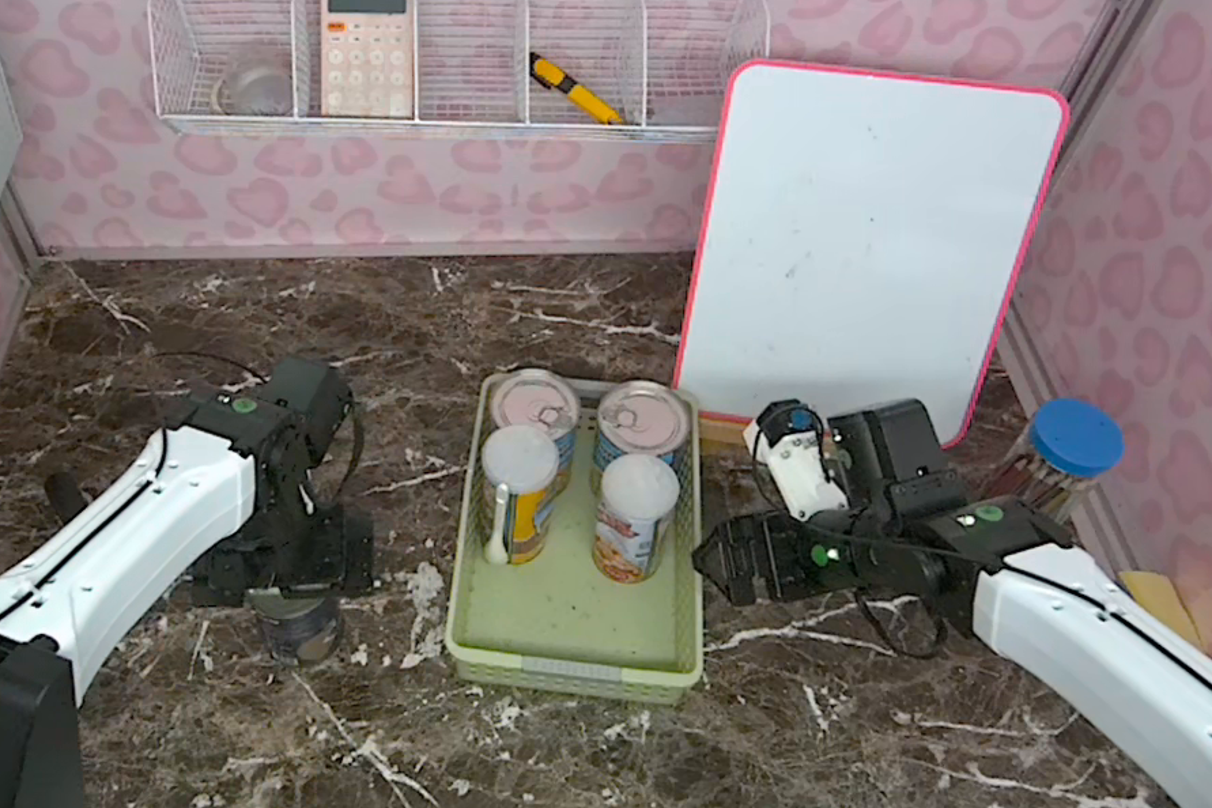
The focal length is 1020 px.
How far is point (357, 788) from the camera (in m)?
0.841
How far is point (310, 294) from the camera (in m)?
1.196
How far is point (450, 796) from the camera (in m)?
0.838
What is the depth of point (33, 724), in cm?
43.3
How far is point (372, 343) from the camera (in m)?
1.151
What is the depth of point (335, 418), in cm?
74.4
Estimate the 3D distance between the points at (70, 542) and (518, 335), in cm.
69.7
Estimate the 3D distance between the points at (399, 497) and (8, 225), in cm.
59.3
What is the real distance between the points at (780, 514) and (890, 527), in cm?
9.1
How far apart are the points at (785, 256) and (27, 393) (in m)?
0.801
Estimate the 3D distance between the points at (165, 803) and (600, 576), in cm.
42.3
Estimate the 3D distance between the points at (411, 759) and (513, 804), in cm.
9.2
